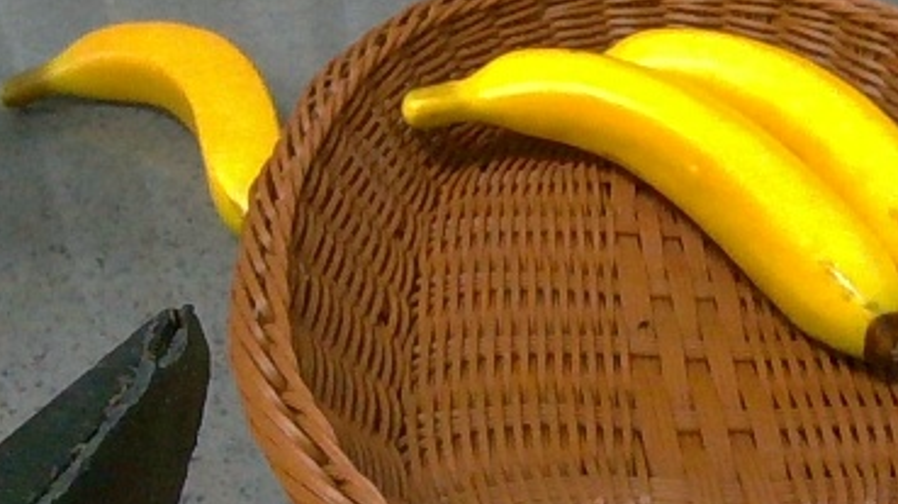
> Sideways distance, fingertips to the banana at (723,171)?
Right 2.8 in
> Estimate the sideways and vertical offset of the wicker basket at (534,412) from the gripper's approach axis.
Right 0.2 in, then down 5.8 in
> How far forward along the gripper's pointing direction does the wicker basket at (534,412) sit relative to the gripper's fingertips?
4.8 in
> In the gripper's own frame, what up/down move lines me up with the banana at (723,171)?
Down 4.5 in
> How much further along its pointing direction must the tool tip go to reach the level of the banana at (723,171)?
7.8 in
